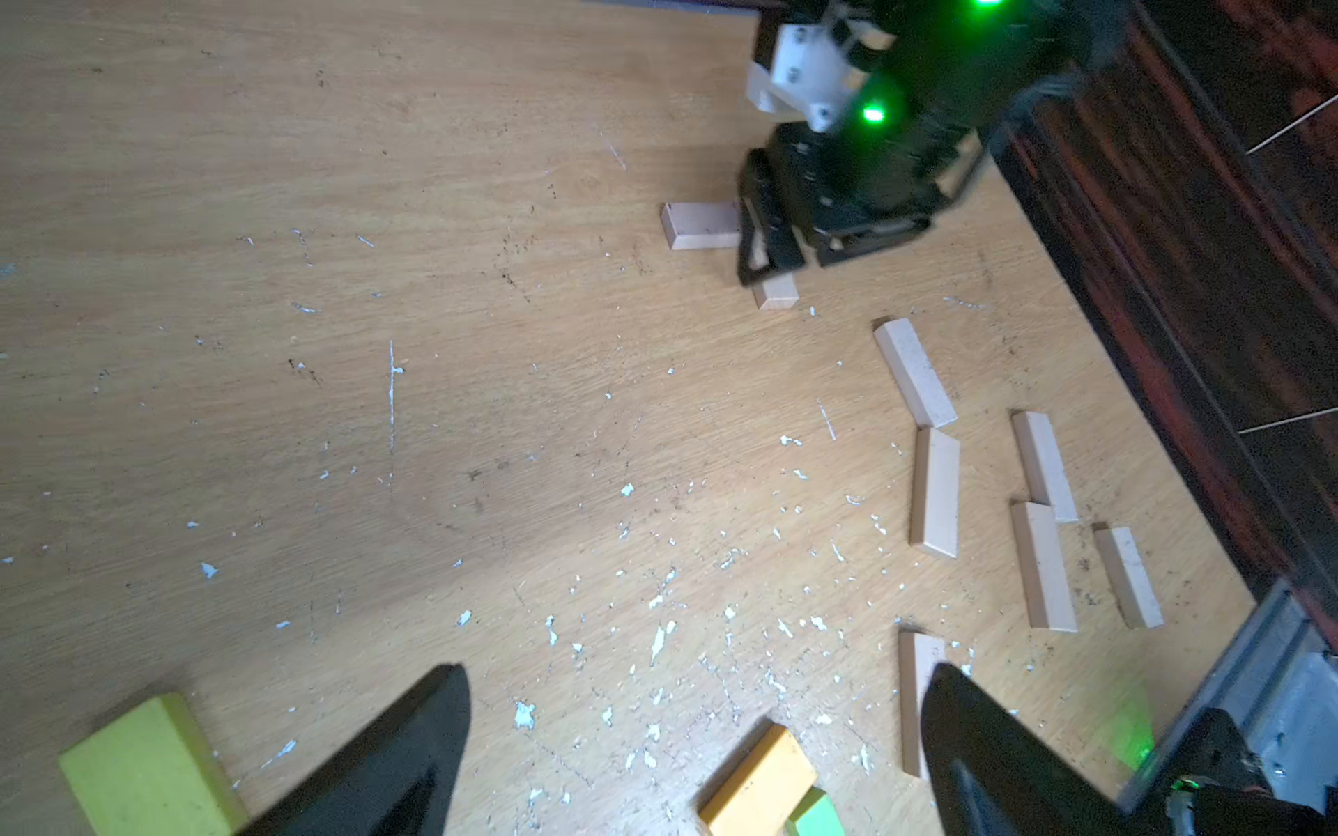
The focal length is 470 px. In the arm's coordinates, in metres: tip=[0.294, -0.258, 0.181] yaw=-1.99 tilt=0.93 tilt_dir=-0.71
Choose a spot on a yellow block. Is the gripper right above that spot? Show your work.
Yellow block: at (146, 779)
Where the gripper would land: (567, 659)
Error right in the picture ≈ -0.151 m
Error up in the picture ≈ -0.034 m
Picture right, in the arm's axes = (cos(yaw), sin(yaw)) = (cos(-1.99), sin(-1.99)) = (-0.407, -0.913)
Picture up, in the arm's axes = (-sin(yaw), cos(yaw)) = (0.913, -0.407)
Move = error right * picture right + error up * picture up = -0.151 * (-0.407, -0.913) + (-0.034) * (0.913, -0.407) = (0.030, 0.152) m
Goal = tip + move = (0.294, -0.258) + (0.030, 0.152) = (0.324, -0.106) m
Distance to move = sqrt(0.030^2 + 0.152^2) = 0.155 m
Lined up (within 0.02 m)? 0.155 >= 0.02, so no
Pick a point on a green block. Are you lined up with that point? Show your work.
Green block: at (815, 808)
Where the gripper would land: (567, 659)
Error right in the picture ≈ 0.133 m
Error up in the picture ≈ -0.069 m
Picture right, in the arm's axes = (cos(yaw), sin(yaw)) = (cos(-1.99), sin(-1.99)) = (-0.407, -0.913)
Picture up, in the arm's axes = (-sin(yaw), cos(yaw)) = (0.913, -0.407)
Move = error right * picture right + error up * picture up = 0.133 * (-0.407, -0.913) + (-0.069) * (0.913, -0.407) = (-0.117, -0.093) m
Goal = tip + move = (0.294, -0.258) + (-0.117, -0.093) = (0.177, -0.351) m
Distance to move = sqrt((-0.117)^2 + (-0.093)^2) = 0.149 m
Lined up (within 0.02 m)? 0.149 >= 0.02, so no
